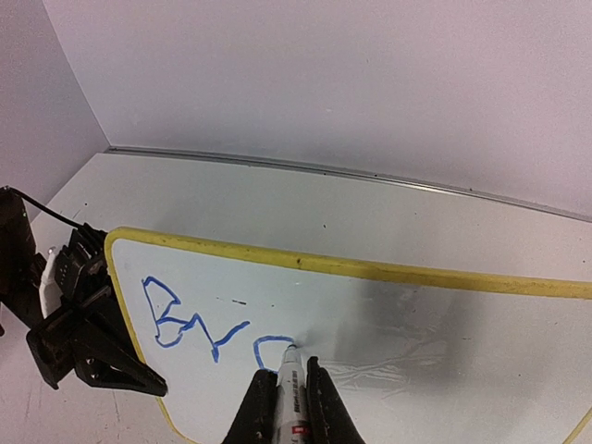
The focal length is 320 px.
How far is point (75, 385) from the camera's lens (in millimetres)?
304

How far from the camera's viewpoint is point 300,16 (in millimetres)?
355

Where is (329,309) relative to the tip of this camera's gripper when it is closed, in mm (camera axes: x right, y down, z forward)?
(15, -14, 36)

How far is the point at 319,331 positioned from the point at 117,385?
0.185 metres

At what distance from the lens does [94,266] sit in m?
0.184

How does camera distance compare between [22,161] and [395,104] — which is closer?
[395,104]

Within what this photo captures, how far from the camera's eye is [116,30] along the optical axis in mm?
470

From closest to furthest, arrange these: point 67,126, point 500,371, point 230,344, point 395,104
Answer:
1. point 500,371
2. point 230,344
3. point 395,104
4. point 67,126

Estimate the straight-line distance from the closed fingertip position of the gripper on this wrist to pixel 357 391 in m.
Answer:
0.068

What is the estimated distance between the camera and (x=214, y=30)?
414 mm

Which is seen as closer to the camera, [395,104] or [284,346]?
[284,346]

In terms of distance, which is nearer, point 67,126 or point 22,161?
point 22,161

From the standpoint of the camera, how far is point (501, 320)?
104mm

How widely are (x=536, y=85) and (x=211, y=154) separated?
0.567 meters

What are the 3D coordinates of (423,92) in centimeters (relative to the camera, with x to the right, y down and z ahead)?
(17.3, -16.8, 36.4)

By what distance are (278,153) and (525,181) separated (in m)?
0.410

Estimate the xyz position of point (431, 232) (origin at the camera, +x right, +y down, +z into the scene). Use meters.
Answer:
(0.183, 0.014, 0.382)

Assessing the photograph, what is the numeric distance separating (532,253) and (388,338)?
0.341 m

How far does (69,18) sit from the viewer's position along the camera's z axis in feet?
1.570

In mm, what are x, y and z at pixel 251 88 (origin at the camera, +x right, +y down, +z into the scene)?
(-60, -211, 472)

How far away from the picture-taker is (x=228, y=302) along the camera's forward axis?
149 mm

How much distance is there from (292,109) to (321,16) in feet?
0.518

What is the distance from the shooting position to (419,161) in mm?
443

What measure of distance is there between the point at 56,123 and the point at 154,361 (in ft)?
2.346

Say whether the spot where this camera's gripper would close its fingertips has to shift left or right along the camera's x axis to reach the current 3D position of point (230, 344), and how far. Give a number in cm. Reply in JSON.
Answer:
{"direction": "left", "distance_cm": 3.3}

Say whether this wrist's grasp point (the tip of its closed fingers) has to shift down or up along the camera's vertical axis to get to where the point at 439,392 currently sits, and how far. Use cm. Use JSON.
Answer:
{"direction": "down", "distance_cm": 3.1}

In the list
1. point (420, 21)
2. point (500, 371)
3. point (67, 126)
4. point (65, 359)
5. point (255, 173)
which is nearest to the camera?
point (500, 371)
